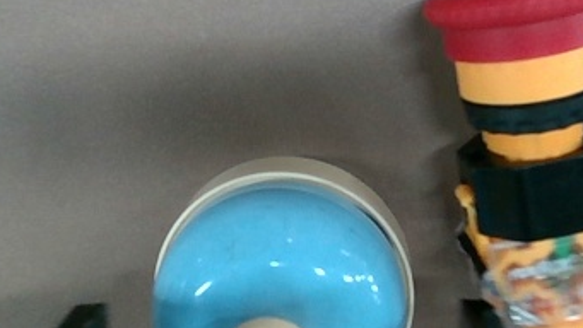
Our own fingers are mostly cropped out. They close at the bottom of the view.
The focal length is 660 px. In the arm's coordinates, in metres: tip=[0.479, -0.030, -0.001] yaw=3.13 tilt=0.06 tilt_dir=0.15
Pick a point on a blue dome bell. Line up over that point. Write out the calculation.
Blue dome bell: at (284, 298)
Going straight down, the gripper lands at: (283, 320)
Gap right in the picture ≈ 0.005 m
Gap up in the picture ≈ 0.020 m
Picture right, in the arm's axes = (cos(yaw), sin(yaw)) = (cos(3.13), sin(3.13)) = (-1.000, 0.012)
Picture up, in the arm's axes = (-sin(yaw), cos(yaw)) = (-0.012, -1.000)
Move = gap right × picture right + gap up × picture up = 0.005 × (-1.000, 0.012) + 0.020 × (-0.012, -1.000) = (-0.005, -0.020) m
New position = tip + move = (0.479, -0.030) + (-0.005, -0.020) = (0.474, -0.050) m
Length of the move = √((-0.005)² + (-0.020)²) = 0.021 m
Lined up already (within 0.02 m)? 0.021 ≥ 0.02, so no
